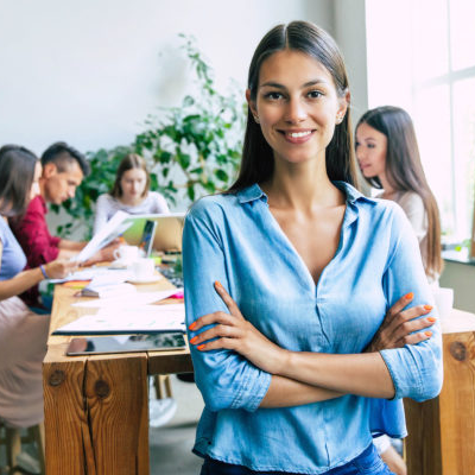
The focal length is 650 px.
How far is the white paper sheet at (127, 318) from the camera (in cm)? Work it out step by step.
Edges: (54, 329), (185, 324)
Actual size: about 33.5 cm
Apparent size = sqrt((185 - 54)^2 + (329 - 324)^2) = 131 px
Depth = focal length * actual size / apparent size = 650 * 33.5 / 131 = 166.2 cm
